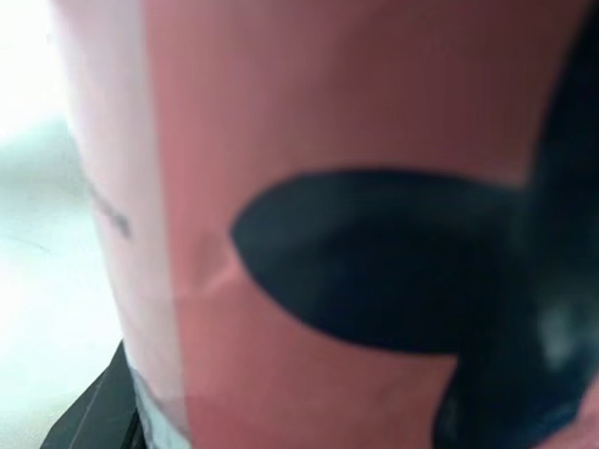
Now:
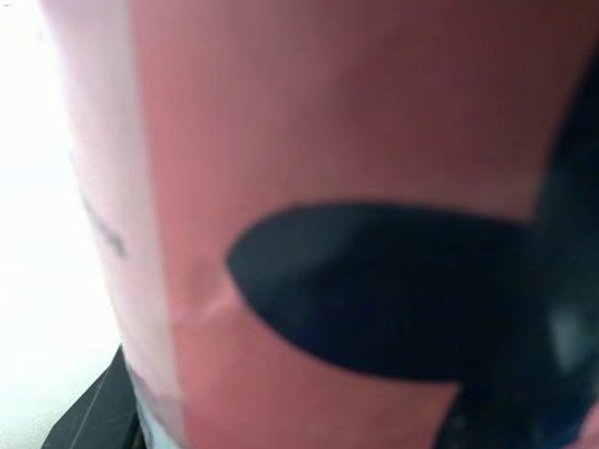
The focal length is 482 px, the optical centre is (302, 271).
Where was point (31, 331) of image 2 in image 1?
[44, 329]
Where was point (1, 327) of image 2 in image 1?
[17, 325]
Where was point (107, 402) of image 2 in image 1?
on the gripper
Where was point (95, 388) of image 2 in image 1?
on the gripper
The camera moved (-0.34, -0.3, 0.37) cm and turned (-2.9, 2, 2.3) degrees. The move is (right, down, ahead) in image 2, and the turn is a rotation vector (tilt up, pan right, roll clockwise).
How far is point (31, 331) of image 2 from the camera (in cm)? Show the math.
Same point in image 1: (44, 329)
Lens distortion: small
Corrected for the turn = (44, 329) rotated by (2.9, -2, -2.3) degrees = (26, 316)
Shift in y = 316 - 331 = -15 px
Pixels from centre = 316 - 271 = 45 px
Depth = (focal length × move down - pixels from centre × move ahead) / shift = (482 × (-0.3) - 45 × 0.37) / (-15) = (-144.6 - 16.65) / (-15) = -161.25 / (-15) = 10.8 cm
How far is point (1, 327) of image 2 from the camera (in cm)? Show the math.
Same point in image 1: (17, 325)
Lens distortion: small
Corrected for the turn = (17, 325) rotated by (2.9, -2, -2.3) degrees = (-3, 313)
Shift in y = 313 - 327 = -14 px
Pixels from centre = 313 - 271 = 42 px
Depth = (focal length × move down - pixels from centre × move ahead) / shift = (482 × (-0.3) - 42 × 0.37) / (-14) = (-144.6 - 15.54) / (-14) = -160.14 / (-14) = 11.4 cm
